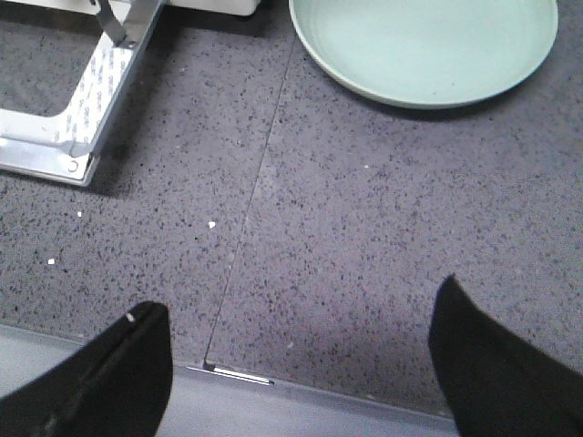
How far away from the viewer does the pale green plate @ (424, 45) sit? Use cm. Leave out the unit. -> 34.9
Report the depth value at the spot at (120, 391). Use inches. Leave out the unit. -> 3.5
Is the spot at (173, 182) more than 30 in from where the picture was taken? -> nope
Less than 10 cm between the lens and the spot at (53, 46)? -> nope
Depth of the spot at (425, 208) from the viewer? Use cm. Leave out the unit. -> 29.8
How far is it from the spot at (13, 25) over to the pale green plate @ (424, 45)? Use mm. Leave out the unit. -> 331
